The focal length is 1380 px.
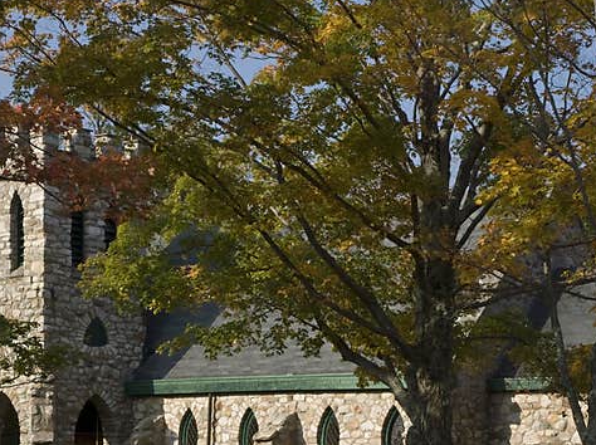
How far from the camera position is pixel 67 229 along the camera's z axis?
106ft

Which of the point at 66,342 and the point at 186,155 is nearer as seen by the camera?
the point at 186,155

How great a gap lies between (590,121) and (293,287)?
509 cm

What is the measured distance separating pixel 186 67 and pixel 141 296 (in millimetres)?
4787

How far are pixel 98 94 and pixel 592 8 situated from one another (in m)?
6.40

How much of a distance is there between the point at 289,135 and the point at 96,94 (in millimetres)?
2914

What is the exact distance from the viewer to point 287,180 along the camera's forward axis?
19.9 m

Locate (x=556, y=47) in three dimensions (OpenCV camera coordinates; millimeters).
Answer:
(3293, -2232, 17689)

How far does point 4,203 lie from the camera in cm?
3294

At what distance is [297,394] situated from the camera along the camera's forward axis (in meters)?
30.2

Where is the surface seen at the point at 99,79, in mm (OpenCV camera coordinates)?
(-2515, -1808, 17714)

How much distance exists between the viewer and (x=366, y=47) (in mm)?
19949

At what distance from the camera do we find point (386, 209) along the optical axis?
19.7 m

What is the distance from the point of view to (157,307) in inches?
869

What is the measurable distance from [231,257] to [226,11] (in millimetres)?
3962

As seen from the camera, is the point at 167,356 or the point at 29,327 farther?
the point at 167,356

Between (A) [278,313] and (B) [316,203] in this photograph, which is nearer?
(B) [316,203]

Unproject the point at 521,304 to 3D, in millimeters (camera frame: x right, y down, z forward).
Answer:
(4883, 1799, 30090)

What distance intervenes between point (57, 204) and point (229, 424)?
6.50 metres

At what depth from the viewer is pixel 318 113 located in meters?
19.5

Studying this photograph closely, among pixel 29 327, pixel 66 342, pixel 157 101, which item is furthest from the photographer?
pixel 66 342

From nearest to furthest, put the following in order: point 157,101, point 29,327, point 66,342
point 157,101, point 29,327, point 66,342

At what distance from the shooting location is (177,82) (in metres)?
18.6
